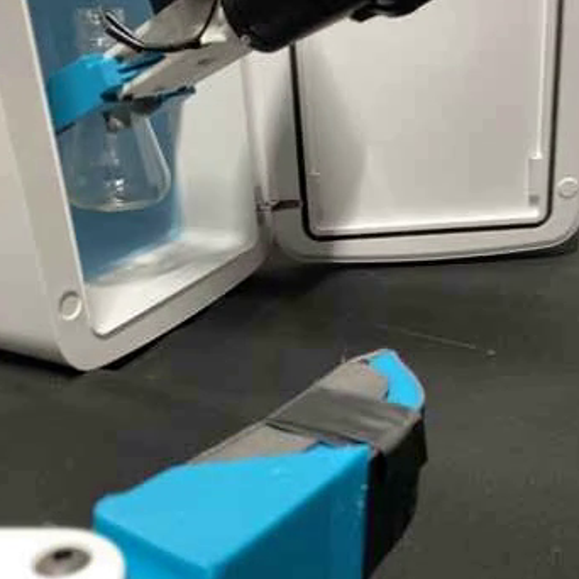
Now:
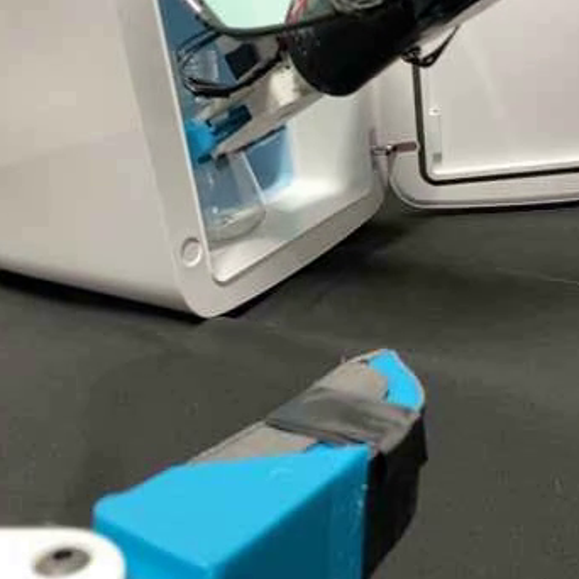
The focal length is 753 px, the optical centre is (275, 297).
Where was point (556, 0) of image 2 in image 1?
[424, 77]
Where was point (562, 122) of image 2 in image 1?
[432, 187]
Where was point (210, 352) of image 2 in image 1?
[87, 406]
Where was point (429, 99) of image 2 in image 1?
[311, 160]
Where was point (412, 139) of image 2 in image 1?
[295, 197]
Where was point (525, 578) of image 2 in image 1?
out of view
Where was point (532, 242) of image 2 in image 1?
[403, 299]
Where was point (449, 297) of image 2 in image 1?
[324, 350]
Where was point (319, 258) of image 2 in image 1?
[204, 309]
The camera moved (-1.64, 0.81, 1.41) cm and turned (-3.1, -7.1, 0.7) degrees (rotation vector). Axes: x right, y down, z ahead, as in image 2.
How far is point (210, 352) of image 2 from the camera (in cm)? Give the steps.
Match in image 1: (87, 406)
Lens distortion: small
Without the rotation = (87, 406) rotated by (3.1, 7.1, -0.7) degrees = (186, 364)
Shift in x = 186 - 210 = -24 px
Pixels from centre = 186 - 275 = -89 px
Depth = (focal length * move right - pixels from centre * move ahead) / shift = (753 * (-1.64) - (-89) * 1.41) / (-24) = (-1234.92 - (-125.49)) / (-24) = -1109.43 / (-24) = 46.2 cm
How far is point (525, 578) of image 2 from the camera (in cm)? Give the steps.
Match in image 1: out of view, so can't triangulate
Depth by eye: about 27.2 cm
